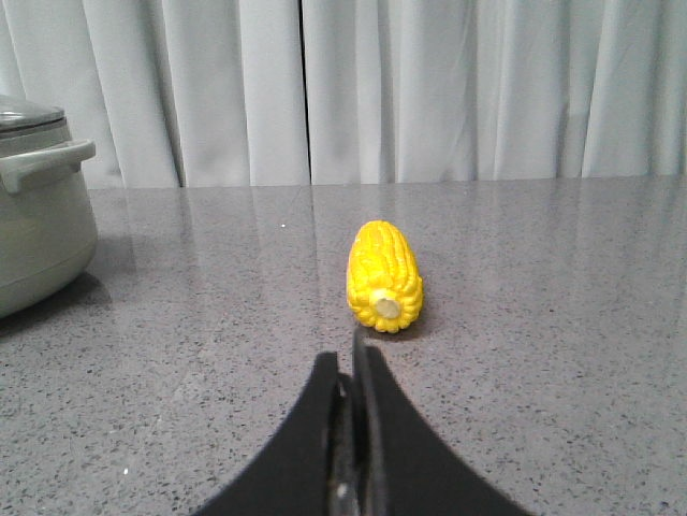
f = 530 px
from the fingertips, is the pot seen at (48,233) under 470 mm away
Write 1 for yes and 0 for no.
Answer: 1
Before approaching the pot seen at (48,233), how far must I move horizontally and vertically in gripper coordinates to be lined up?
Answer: left by 219 mm, down by 59 mm
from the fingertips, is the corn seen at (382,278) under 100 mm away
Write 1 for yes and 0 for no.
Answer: 0
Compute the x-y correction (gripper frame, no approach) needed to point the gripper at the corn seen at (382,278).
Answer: right by 23 mm, down by 68 mm
